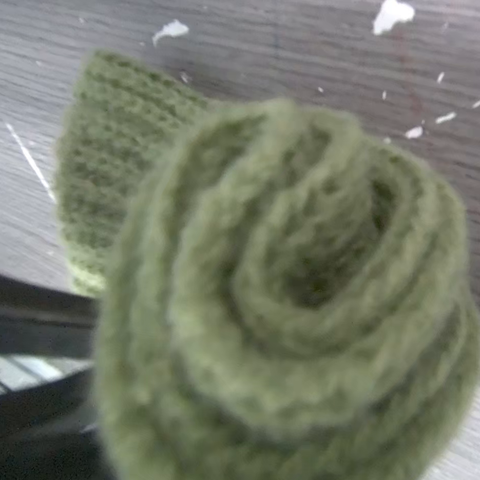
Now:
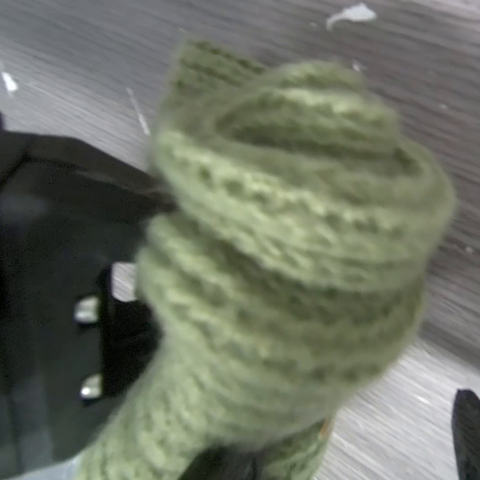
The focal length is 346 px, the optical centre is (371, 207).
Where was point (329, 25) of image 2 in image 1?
[155, 43]
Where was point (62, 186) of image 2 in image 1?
moved
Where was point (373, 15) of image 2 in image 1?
[187, 29]
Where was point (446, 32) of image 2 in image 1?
[246, 36]
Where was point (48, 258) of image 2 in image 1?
moved
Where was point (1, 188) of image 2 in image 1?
moved
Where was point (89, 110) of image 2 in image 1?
out of view
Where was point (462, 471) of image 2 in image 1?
moved
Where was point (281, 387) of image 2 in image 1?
moved
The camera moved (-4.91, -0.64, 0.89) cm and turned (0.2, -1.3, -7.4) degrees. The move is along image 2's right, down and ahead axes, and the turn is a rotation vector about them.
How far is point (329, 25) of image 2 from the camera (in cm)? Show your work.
Match in image 1: (155, 43)
Lens distortion: small, but non-square pixels can throw off triangulation
Estimated depth ≈ 10.8 cm
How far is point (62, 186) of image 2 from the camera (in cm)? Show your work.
Match in image 1: it moved, so can't triangulate
Estimated depth ≈ 7.5 cm
